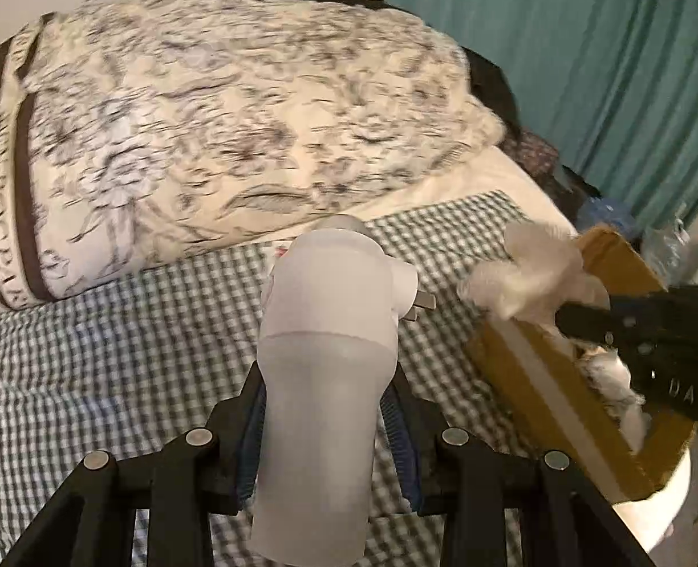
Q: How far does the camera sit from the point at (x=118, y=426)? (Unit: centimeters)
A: 30.7 centimeters
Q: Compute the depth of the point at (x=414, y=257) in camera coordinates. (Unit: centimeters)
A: 49.4 centimeters
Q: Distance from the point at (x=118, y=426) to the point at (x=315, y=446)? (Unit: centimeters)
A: 34.3 centimeters
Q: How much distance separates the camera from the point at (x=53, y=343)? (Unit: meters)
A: 0.339 meters
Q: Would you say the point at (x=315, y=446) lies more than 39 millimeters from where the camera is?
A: yep
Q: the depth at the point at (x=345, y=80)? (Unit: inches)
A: 20.3 inches
